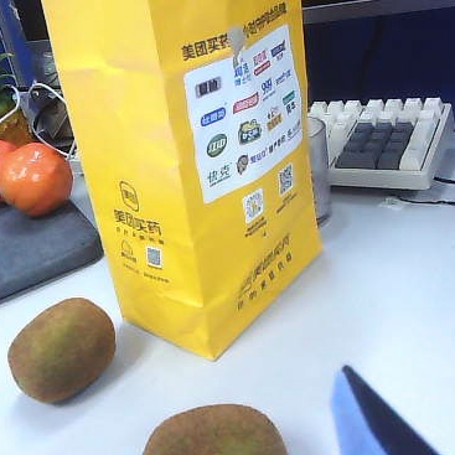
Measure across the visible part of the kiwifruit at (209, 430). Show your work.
Physical span ≈ 6.0 cm
Edge pixels: (154, 430), (277, 430)
Apparent span = 277 − 154 = 123 px
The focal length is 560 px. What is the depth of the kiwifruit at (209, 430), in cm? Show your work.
Depth = focal length × physical span / apparent span = 560 × 6.0 / 123 = 27.3 cm
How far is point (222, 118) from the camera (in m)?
0.345
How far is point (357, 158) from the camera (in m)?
0.542
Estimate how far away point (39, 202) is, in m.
0.581
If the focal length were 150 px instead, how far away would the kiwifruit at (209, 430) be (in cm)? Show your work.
Depth = focal length × physical span / apparent span = 150 × 6.0 / 123 = 7.3 cm
